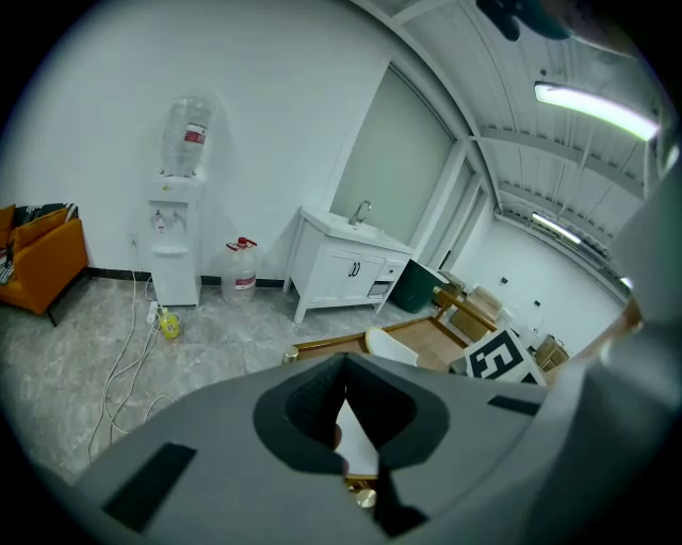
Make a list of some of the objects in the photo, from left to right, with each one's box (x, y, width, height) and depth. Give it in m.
- white plastic object: [222, 237, 36, 67], 1.048 m
- white sink cabinet: [283, 207, 129, 117], 1.064 m
- white plastic object: [366, 328, 52, 38], 0.381 m
- dark green trash bin: [390, 260, 55, 53], 1.864 m

